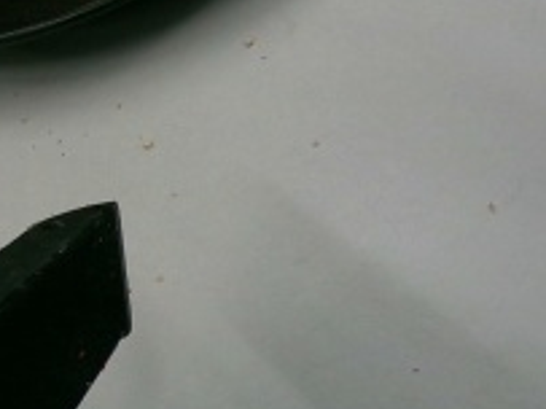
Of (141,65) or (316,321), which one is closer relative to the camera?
(316,321)

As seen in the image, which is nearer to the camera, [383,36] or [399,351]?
[399,351]

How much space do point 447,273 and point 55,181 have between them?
0.103 metres

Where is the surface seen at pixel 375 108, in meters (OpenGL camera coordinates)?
(0.025, 0.023, -0.139)

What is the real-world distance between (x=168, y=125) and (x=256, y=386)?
7.3 cm

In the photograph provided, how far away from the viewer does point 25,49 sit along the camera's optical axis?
191mm

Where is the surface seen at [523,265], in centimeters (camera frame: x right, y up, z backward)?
(4.9, -1.2, -11.0)

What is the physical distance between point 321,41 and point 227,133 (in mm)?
36

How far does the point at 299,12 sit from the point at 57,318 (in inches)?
4.56

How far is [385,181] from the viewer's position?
129 millimetres

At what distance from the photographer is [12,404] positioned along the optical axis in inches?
2.65

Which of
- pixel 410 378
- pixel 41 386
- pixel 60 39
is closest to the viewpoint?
pixel 41 386

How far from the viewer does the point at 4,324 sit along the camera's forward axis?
6.6 centimetres

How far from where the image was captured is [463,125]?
12.9cm

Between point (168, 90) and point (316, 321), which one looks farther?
point (168, 90)

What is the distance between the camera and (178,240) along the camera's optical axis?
0.138 meters

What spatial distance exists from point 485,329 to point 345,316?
0.027 meters

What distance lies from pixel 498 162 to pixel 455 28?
0.042 m

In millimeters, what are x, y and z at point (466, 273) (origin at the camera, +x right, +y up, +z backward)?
(39, -14, -113)

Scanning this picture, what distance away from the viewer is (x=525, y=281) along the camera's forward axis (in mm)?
108

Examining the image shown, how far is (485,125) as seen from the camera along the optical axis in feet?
0.418

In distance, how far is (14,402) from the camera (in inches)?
2.68

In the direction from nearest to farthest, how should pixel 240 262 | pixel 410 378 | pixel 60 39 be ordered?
pixel 410 378, pixel 240 262, pixel 60 39
